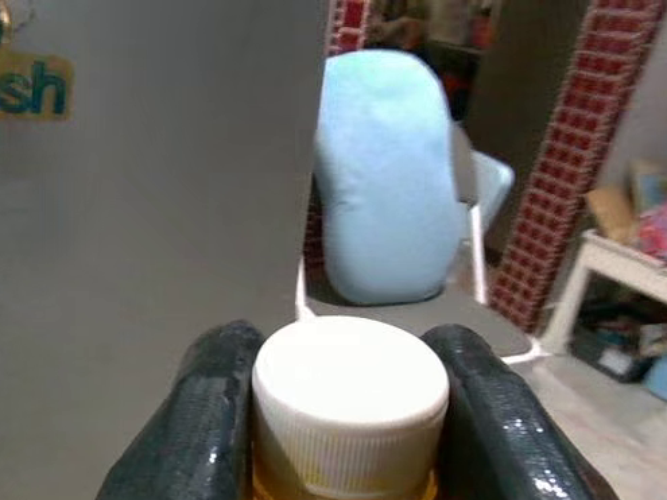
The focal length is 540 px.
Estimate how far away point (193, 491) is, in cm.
5.7
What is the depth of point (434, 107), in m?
1.043
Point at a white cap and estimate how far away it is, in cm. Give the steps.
Pixel: (351, 390)
Endpoints: (256, 421), (441, 421)
Span in the image = 441 - 256 = 185 px
Real span ~ 2.4 cm
Distance from the camera = focal length * real span / span in the image = 540 * 2.4 / 185 = 7.0 cm
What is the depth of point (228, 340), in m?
0.084
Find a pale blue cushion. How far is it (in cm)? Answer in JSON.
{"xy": [395, 219], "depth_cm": 102.5}
